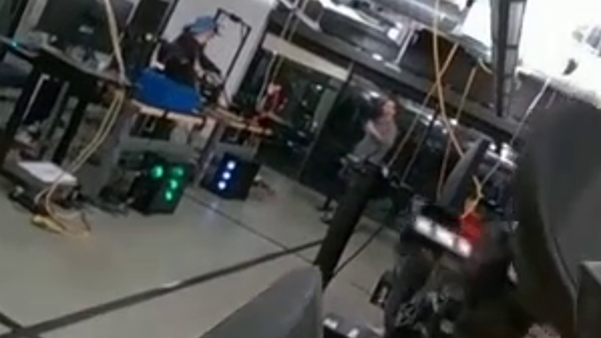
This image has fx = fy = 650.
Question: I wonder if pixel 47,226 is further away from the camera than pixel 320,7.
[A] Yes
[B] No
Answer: [B]

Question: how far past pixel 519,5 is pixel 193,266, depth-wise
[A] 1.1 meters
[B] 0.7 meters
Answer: [A]

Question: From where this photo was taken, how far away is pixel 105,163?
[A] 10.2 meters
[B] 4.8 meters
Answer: [B]

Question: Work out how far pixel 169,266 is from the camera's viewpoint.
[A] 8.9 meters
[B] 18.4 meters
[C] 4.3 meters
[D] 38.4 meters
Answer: [C]

